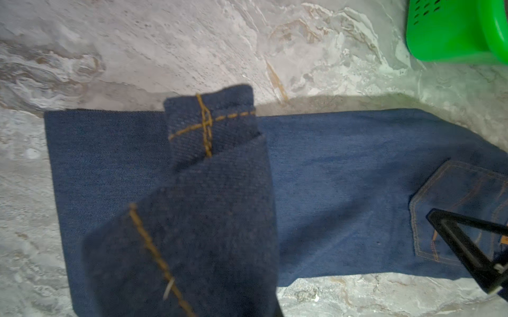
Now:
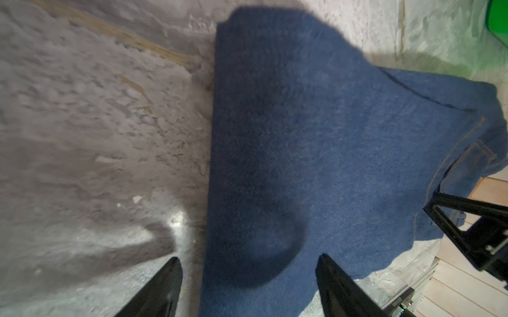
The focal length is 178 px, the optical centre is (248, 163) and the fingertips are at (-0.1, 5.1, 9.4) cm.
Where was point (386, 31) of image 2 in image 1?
[261, 92]
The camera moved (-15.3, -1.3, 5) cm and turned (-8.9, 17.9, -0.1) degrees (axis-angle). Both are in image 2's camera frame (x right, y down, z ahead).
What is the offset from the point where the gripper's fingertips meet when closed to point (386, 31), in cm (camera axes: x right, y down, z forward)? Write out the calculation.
In image 1: (261, 92)
Lens distortion: small
With the camera's turn undone = (261, 92) rotated by (8.9, -17.9, 0.1) degrees = (203, 55)
Disparity in x = 203 - 386 = -183 px
Pixels from centre = 203 - 248 = -45 px
Depth = (focal length * move right - pixels from centre * move ahead) / disparity = (178 * (-15.3) - (-45) * 5) / (-183) = (-2723.4 - (-225)) / (-183) = -2498.4 / (-183) = 13.7 cm
Right of the camera ≈ 10.6 cm
Down from the camera ≈ -9.5 cm
From the fingertips = (right, down, depth) - fingertips = (10.6, -9.5, 13.7) - (-0.1, 5.1, 9.4) = (10.7, -14.6, 4.3) cm
If I closed now, would that point be between the fingertips? no
